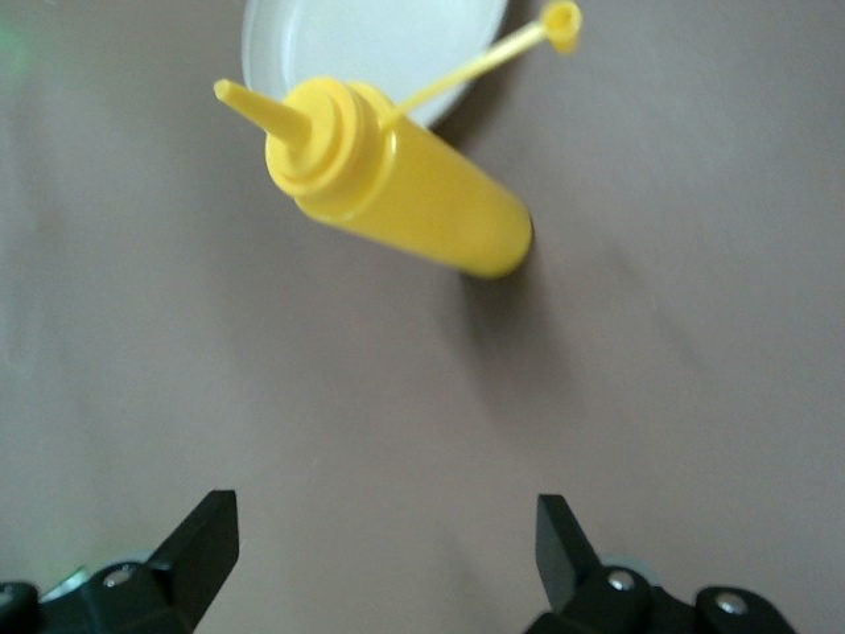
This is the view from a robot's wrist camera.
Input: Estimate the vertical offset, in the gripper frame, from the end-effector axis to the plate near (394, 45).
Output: 8.4 in up
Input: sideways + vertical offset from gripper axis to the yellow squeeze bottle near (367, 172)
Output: 0.3 in left / 4.1 in up
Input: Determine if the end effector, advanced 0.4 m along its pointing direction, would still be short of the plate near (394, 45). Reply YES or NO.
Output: NO
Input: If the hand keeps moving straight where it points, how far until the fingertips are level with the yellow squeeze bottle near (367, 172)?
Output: 0.2 in
